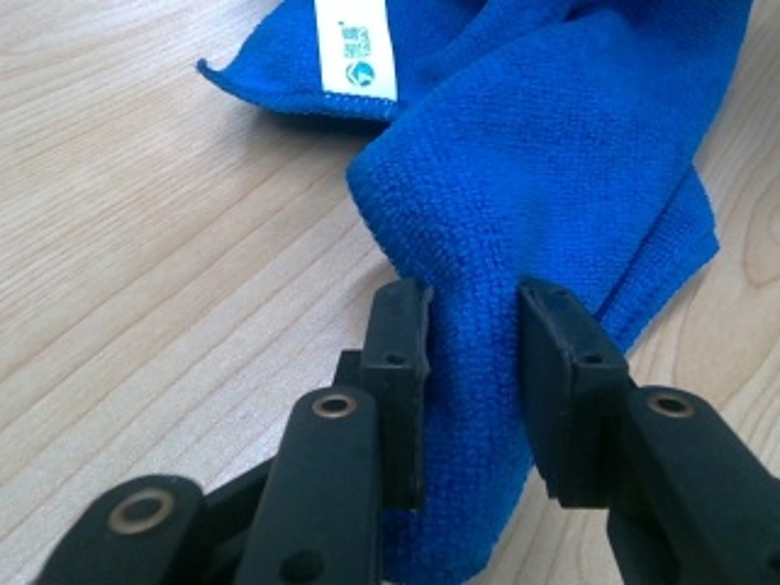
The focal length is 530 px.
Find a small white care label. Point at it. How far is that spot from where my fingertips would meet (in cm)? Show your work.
Where the fingertips would meet: pixel (460, 327), depth ≈ 11.4 cm
Small white care label: pixel (354, 42), depth ≈ 14.9 cm
Ahead = object depth − fingertip depth = 14.9 − 11.4 = 3.5 cm
Right of the fingertips ≈ -2.7 cm
Down from the fingertips ≈ -7.8 cm
Straight-line distance = √(ahead² + right² + down²) = √(3.5² + (-2.7)² + (-7.8)²) = 9.0 cm
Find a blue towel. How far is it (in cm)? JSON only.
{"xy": [522, 176], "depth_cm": 10.6}
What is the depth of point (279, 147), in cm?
16.4
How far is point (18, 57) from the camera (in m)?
0.174
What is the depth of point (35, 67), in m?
0.173
